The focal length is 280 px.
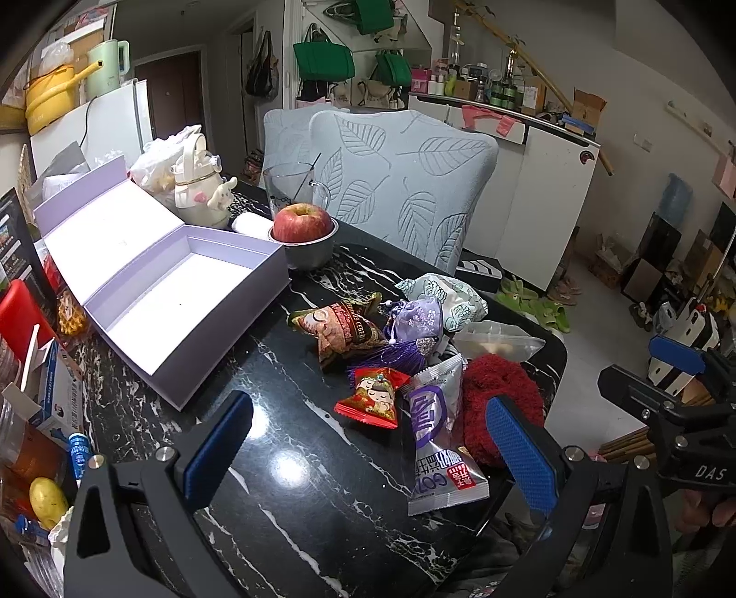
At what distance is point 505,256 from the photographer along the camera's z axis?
1.54 m

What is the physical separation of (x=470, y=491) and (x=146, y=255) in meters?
0.48

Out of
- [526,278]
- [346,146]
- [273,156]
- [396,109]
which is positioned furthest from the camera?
[396,109]

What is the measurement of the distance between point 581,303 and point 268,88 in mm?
2757

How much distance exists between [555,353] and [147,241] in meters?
0.60

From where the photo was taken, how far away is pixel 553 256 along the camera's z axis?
1.34 metres

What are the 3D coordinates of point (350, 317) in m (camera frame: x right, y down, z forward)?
(-0.015, 0.006, 0.257)

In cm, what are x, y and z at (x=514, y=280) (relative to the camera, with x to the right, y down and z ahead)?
(88.3, -18.2, 151.6)

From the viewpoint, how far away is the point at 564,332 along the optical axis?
4.278 ft

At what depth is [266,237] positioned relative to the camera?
1.320ft

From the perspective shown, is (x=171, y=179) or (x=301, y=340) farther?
(x=171, y=179)

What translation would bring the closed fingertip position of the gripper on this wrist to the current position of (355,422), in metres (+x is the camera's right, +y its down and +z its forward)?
(-0.010, 0.062, 0.101)

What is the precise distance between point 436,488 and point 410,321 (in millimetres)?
155

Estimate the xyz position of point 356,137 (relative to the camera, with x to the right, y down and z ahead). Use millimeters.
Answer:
(-24, -392, 552)

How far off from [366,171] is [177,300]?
0.45 m

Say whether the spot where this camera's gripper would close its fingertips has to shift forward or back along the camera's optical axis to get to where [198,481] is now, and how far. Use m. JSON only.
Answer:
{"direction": "back", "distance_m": 0.072}

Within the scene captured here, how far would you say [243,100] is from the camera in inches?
85.95

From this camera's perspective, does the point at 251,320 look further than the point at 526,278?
No

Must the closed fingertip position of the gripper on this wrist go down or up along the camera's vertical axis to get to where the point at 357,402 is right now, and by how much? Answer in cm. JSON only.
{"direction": "down", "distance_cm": 3.6}

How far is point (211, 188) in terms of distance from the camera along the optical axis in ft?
1.30

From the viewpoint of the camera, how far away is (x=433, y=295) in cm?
29.8

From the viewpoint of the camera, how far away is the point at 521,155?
45.24 inches

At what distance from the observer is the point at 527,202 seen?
50.38 inches

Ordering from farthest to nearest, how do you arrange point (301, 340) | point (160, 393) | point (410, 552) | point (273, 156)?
point (273, 156) > point (301, 340) > point (160, 393) > point (410, 552)

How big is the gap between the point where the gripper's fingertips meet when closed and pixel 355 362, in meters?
0.15

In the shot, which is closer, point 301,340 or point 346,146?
point 301,340

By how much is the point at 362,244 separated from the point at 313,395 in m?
0.28
